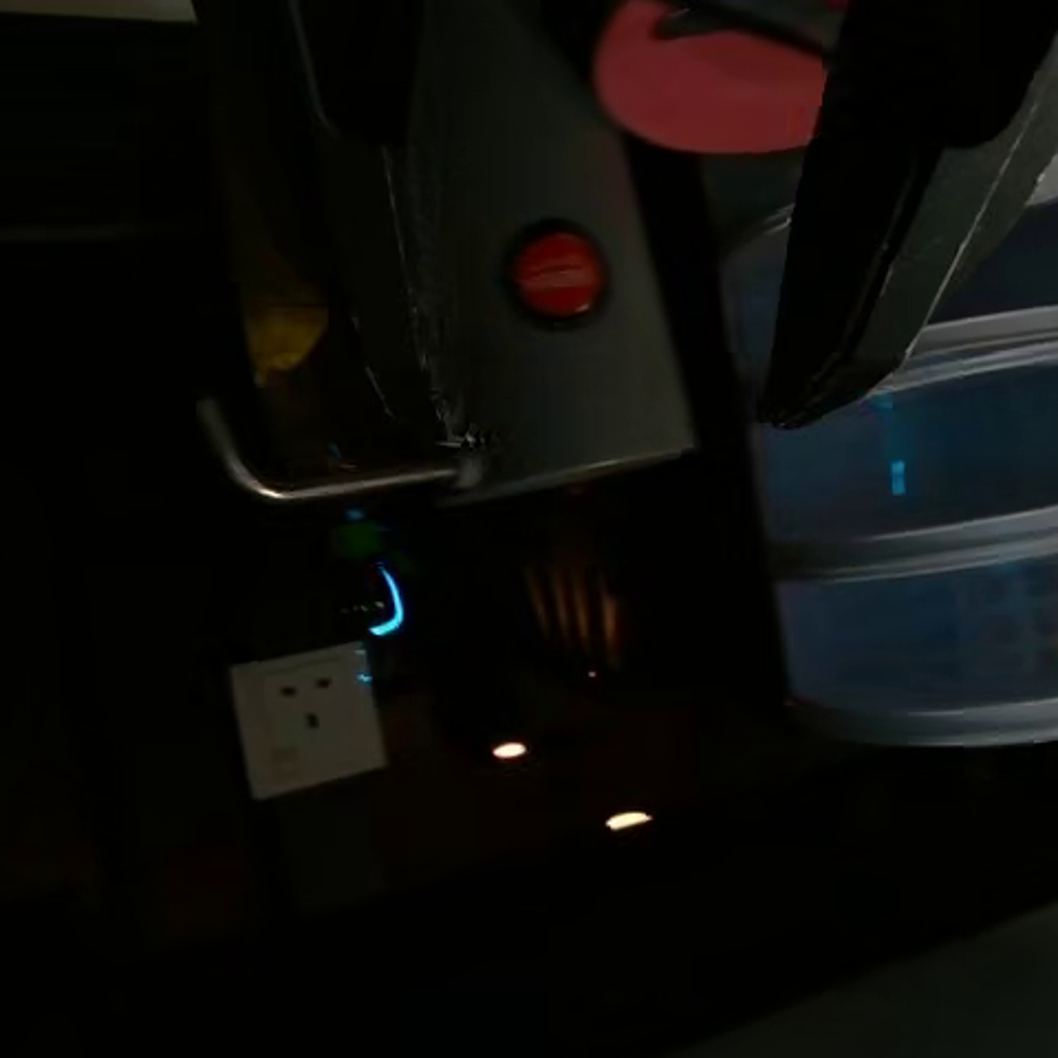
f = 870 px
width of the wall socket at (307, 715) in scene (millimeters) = 80
